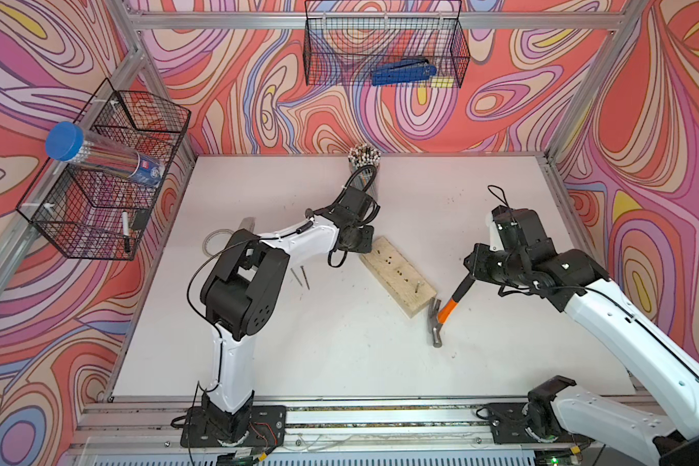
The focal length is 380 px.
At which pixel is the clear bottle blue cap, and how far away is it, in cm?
(66, 140), 63.0 cm
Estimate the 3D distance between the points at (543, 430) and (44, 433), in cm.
89.1
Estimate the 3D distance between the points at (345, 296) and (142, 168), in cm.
53.7
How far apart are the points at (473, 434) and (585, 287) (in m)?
0.424
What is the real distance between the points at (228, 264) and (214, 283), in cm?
3.6
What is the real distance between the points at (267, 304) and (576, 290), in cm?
42.6
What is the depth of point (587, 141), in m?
1.098
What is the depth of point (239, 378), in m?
0.608
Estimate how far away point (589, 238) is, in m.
1.081
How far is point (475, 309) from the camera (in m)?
0.905
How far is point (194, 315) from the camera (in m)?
0.521
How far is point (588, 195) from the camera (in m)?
1.087
